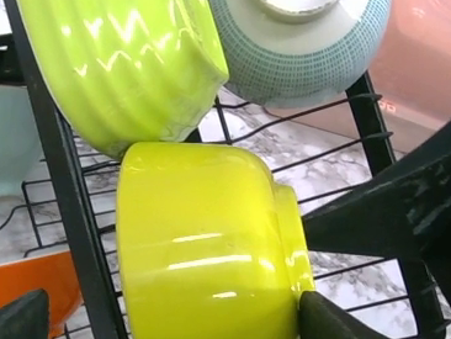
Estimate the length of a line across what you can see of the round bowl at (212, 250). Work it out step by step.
Physical size ≈ 5.9 cm
Opposite edges: (124, 300), (309, 261)
Apparent size = √((309 − 124)² + (300 − 261)²) = 189 px
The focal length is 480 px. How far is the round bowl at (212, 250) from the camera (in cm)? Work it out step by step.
Depth = focal length × physical size ÷ apparent size = 480 × 5.9 ÷ 189 = 15.0 cm
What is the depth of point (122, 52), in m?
0.16
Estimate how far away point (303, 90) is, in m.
0.25
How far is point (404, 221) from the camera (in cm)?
21.9
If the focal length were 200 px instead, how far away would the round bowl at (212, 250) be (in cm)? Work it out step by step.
Depth = focal length × physical size ÷ apparent size = 200 × 5.9 ÷ 189 = 6.2 cm
